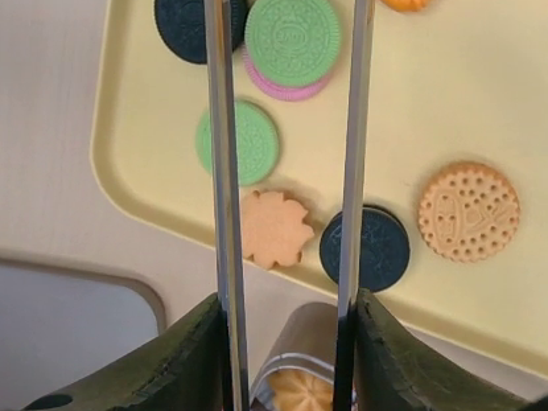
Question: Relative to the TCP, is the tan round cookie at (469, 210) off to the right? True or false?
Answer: true

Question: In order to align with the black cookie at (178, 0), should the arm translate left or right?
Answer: Left, that's it.

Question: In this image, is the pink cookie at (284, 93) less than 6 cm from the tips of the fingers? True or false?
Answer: false

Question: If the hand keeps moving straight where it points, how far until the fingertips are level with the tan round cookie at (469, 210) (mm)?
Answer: 88 mm.

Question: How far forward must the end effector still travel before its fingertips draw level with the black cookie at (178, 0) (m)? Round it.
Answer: Estimated 0.16 m.

